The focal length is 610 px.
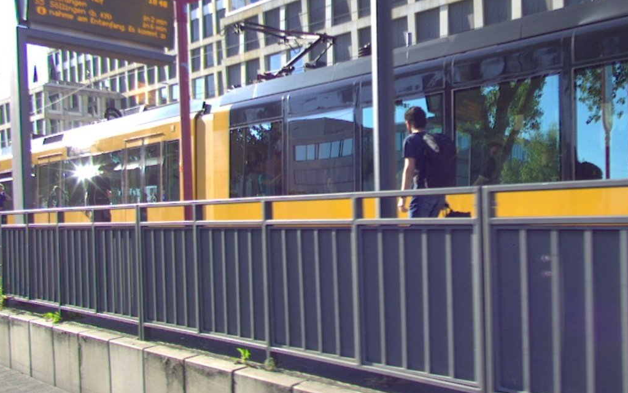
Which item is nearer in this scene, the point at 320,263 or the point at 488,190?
the point at 488,190

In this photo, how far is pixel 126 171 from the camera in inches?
568

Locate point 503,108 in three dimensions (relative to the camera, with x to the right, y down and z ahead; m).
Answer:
(3.20, -1.44, 10.16)

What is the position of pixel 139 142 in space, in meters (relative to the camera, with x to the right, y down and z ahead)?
(-3.81, -1.14, 13.91)

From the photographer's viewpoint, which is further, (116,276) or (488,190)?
(116,276)

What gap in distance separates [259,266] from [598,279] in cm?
194

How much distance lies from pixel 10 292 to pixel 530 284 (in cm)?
560

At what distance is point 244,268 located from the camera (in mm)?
3644

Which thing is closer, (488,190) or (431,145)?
(488,190)

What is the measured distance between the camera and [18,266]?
6.18m

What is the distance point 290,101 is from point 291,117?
0.28 m

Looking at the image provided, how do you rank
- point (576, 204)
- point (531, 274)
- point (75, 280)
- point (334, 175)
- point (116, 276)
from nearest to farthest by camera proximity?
1. point (531, 274)
2. point (116, 276)
3. point (75, 280)
4. point (576, 204)
5. point (334, 175)

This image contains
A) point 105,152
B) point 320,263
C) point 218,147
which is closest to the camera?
point 320,263

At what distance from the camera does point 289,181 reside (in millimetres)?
10472

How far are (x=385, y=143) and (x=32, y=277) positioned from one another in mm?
4259

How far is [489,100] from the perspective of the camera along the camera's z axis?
10.4 metres

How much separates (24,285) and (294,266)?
12.3ft

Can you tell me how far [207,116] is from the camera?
12153mm

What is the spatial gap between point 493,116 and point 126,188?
8390 millimetres

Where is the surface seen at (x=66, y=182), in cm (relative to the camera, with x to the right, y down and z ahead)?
(-647, -34, 1679)

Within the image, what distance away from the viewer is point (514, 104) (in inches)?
394

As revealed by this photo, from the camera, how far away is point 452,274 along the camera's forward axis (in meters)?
2.58

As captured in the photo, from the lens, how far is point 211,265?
384cm
